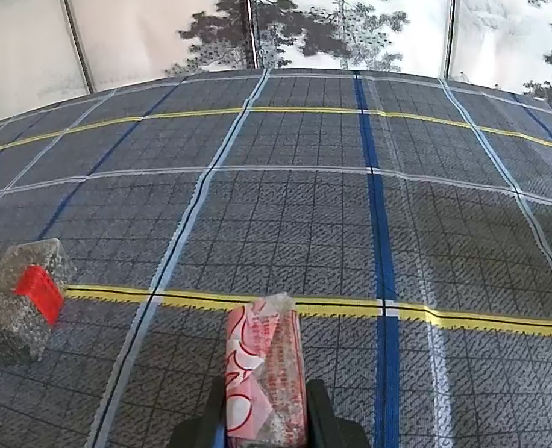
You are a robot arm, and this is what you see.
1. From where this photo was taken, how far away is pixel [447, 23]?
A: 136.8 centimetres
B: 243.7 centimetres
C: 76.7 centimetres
C: 76.7 centimetres
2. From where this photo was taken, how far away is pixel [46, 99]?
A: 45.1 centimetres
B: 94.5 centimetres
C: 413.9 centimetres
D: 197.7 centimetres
B: 94.5 centimetres
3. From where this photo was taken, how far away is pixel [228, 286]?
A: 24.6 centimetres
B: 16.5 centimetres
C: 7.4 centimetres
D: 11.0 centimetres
B: 16.5 centimetres
